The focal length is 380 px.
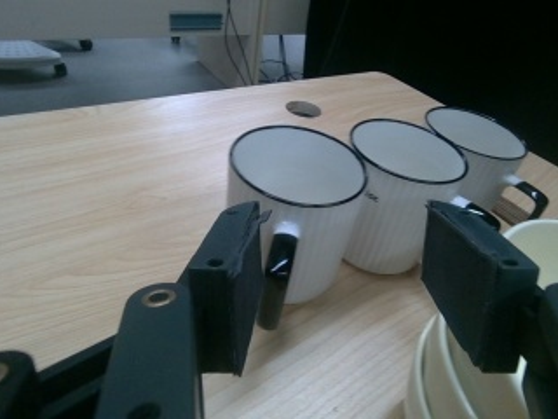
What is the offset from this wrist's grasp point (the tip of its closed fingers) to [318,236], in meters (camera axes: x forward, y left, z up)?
(0.104, -0.006, -0.008)

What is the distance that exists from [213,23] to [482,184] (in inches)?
58.51

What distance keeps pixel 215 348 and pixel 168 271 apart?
0.698 ft

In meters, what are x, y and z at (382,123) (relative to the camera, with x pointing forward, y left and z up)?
(0.294, -0.083, 0.068)

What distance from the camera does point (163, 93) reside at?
1.785m

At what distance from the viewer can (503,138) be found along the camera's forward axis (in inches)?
12.69

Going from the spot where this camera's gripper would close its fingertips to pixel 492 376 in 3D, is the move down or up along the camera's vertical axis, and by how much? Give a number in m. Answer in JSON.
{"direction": "down", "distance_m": 0.046}

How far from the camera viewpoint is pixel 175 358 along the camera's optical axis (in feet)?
0.175

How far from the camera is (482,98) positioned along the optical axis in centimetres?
125.8

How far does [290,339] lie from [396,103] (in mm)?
452

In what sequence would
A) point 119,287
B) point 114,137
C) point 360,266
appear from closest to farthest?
point 119,287, point 360,266, point 114,137

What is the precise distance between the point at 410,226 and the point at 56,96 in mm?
1761

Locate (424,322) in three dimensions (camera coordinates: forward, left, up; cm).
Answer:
(26.9, -10.6, -8.2)

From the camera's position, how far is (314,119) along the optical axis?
495 millimetres

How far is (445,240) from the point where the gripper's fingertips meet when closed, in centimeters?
3.4

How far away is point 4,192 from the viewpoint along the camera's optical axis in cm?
31.6

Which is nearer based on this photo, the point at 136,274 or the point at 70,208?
the point at 136,274

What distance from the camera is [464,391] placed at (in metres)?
0.134

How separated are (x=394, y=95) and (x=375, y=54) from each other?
3.612 ft

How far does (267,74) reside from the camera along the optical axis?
1950mm

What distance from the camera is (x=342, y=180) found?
0.844 feet

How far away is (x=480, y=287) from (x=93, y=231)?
28.8cm

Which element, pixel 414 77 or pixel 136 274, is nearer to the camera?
pixel 136 274

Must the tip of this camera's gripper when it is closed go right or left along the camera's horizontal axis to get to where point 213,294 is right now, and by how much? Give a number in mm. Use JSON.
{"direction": "left", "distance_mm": 29}

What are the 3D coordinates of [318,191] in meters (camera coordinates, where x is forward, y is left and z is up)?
(0.276, -0.029, 0.013)

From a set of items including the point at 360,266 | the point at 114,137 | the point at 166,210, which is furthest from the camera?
the point at 114,137

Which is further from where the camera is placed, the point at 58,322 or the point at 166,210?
the point at 166,210
